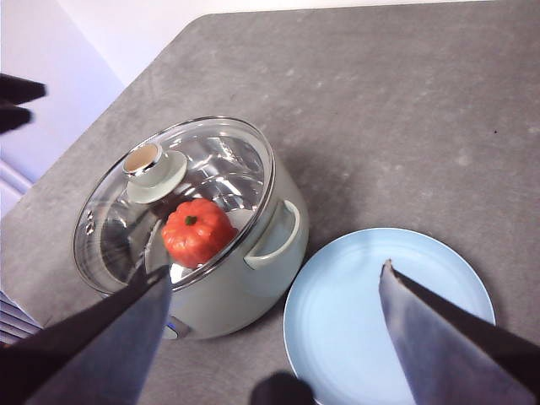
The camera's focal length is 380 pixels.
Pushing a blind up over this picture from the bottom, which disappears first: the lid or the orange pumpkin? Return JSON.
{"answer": "the orange pumpkin"}

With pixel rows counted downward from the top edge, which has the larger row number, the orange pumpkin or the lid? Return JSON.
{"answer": "the orange pumpkin"}

